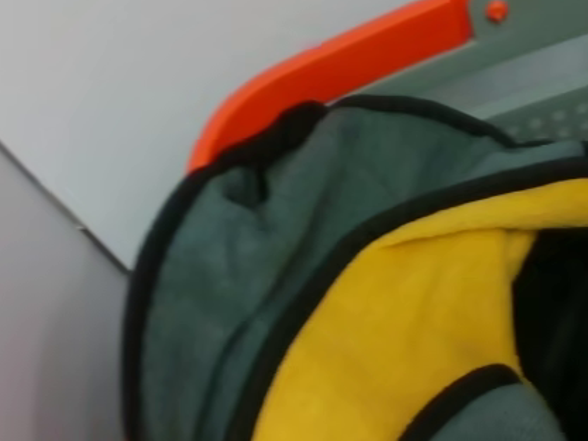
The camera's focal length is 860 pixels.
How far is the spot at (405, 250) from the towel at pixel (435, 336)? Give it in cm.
about 3.6 cm
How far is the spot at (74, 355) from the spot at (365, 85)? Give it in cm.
about 16.6 cm
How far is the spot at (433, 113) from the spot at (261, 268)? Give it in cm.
about 10.4 cm
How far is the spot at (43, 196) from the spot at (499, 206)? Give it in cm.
about 20.3 cm
